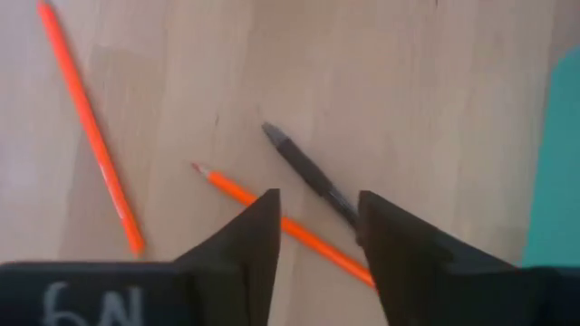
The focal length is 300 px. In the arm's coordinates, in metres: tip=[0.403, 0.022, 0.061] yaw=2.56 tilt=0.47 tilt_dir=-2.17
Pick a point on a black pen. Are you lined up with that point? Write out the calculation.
Black pen: at (308, 177)
Where the gripper would land: (305, 204)
Gap right in the image ≈ 0.001 m
Gap up in the image ≈ 0.016 m
Image right, in the arm's axes = (cos(yaw), sin(yaw)) = (cos(2.56), sin(2.56)) = (-0.836, 0.549)
Image up, in the arm's axes = (-sin(yaw), cos(yaw)) = (-0.549, -0.836)
Move = gap right · image right + gap up · image up = 0.001 · (-0.836, 0.549) + 0.016 · (-0.549, -0.836) = (-0.010, -0.013) m
Goal = tip + move = (0.403, 0.022) + (-0.010, -0.013) = (0.393, 0.009) m
Distance to move = √((-0.010)² + (-0.013)²) = 0.016 m
Lined up (within 0.02 m)? 0.016 < 0.02, so yes
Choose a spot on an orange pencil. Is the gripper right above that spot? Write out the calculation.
Orange pencil: at (295, 230)
Where the gripper would land: (305, 204)
Gap right in the image ≈ -0.006 m
Gap up in the image ≈ -0.016 m
Image right, in the arm's axes = (cos(yaw), sin(yaw)) = (cos(2.56), sin(2.56)) = (-0.836, 0.549)
Image up, in the arm's axes = (-sin(yaw), cos(yaw)) = (-0.549, -0.836)
Move = gap right · image right + gap up · image up = -0.006 · (-0.836, 0.549) + (-0.016) · (-0.549, -0.836) = (0.014, 0.010) m
Goal = tip + move = (0.403, 0.022) + (0.014, 0.010) = (0.417, 0.032) m
Distance to move = √(0.014² + 0.010²) = 0.017 m
Lined up (within 0.02 m)? 0.017 < 0.02, so yes
